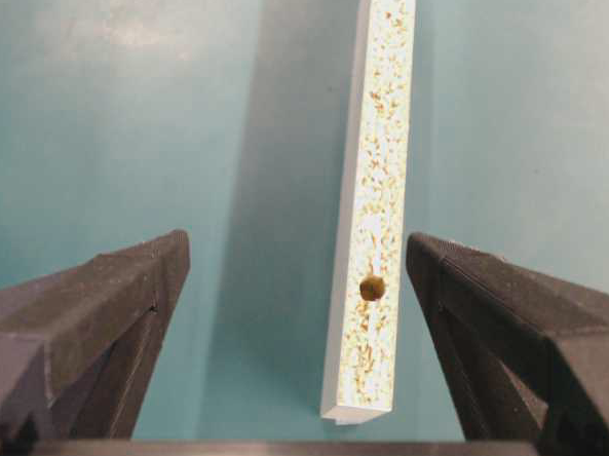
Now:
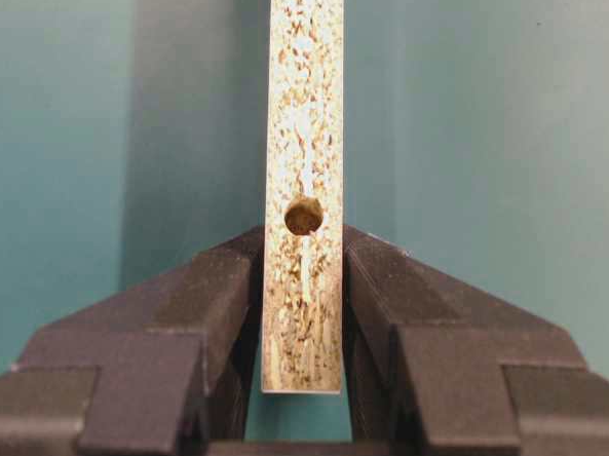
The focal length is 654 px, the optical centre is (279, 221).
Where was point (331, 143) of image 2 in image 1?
[393, 241]
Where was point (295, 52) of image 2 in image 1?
[372, 180]
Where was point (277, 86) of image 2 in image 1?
[360, 200]
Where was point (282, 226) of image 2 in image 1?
[358, 293]
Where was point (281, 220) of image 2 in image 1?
[357, 289]
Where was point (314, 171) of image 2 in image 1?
[381, 258]
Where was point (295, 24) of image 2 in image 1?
[374, 161]
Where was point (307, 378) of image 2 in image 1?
[369, 398]
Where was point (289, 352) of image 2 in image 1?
[357, 379]
